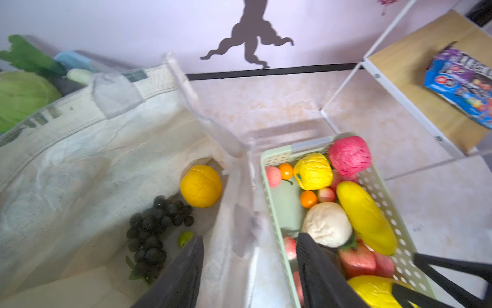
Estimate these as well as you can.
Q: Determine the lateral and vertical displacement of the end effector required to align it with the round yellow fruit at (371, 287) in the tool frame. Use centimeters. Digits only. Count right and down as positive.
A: [18.2, 19.8]
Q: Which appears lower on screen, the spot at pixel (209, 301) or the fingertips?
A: the spot at pixel (209, 301)
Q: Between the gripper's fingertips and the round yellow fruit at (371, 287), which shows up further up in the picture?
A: the gripper's fingertips
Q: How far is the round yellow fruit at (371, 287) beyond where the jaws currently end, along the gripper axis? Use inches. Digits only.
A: 3.0
